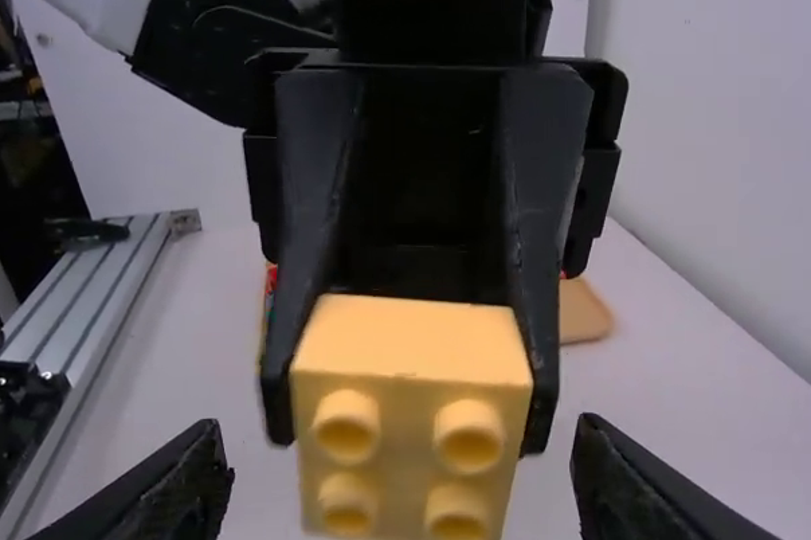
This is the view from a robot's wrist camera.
What lateral and vertical jog brings the TCP onto the line toward the block at [411, 391] in cm? Roughly is fine. Answer in JSON. Positive means left and up.

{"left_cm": 0, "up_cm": 3}

